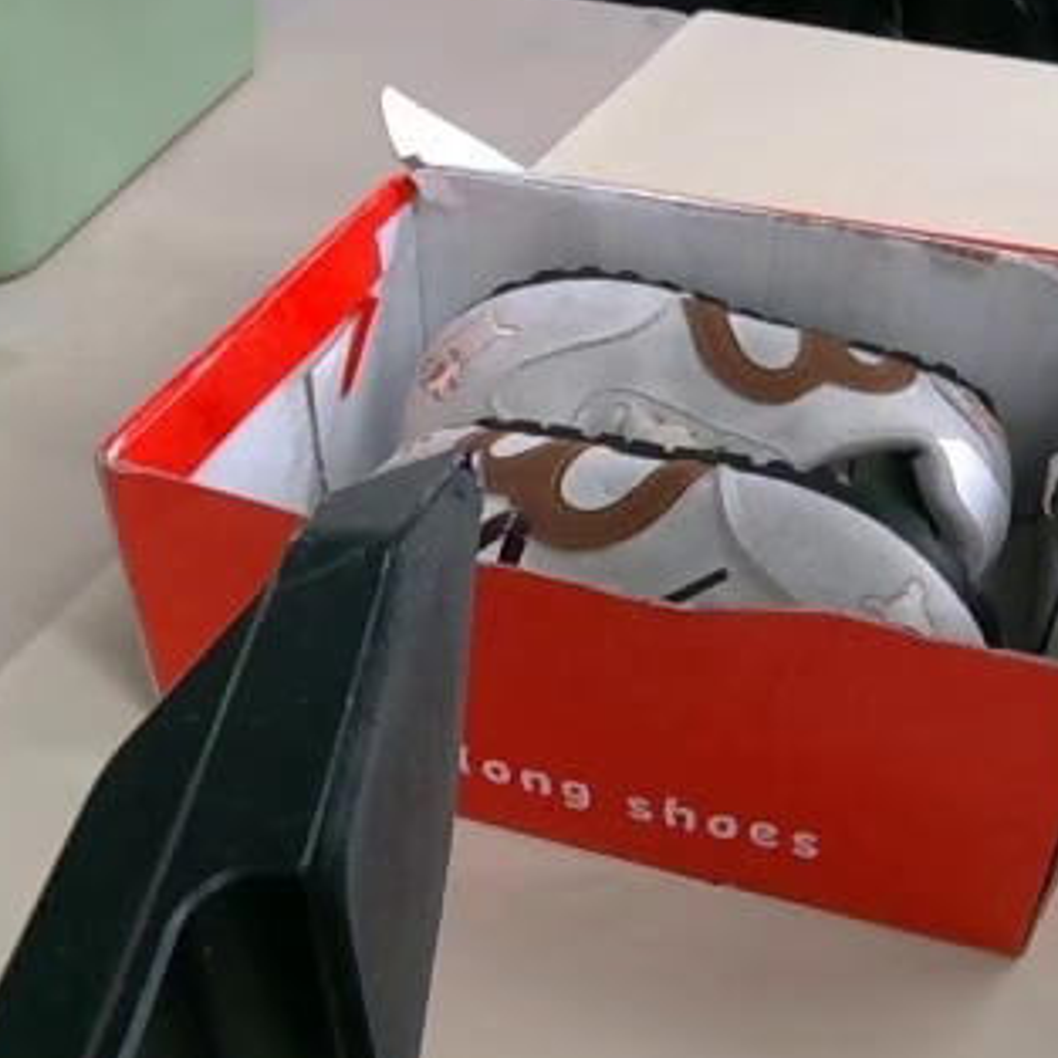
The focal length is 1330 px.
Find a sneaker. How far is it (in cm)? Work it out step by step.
Location: (596, 356)
Edges: (440, 335), (1013, 483)
Span in the image = sqrt((1013 - 440)^2 + (483 - 335)^2) = 592 px
Real span ≈ 14.3 cm
Distance = focal length * real span / span in the image = 1330 * 14.3 / 592 = 32.1 cm
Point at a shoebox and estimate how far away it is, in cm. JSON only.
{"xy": [880, 772], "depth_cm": 24.1}
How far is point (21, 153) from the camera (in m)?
0.457
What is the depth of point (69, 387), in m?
0.420
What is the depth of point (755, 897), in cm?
26.9
